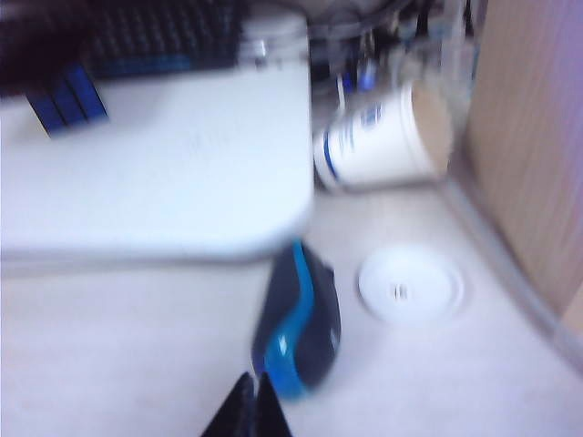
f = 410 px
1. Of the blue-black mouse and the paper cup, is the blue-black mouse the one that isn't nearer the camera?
no
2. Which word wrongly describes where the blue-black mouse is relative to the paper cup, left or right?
right
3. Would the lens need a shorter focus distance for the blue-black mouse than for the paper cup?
yes
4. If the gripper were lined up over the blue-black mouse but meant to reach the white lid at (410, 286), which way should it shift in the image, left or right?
right
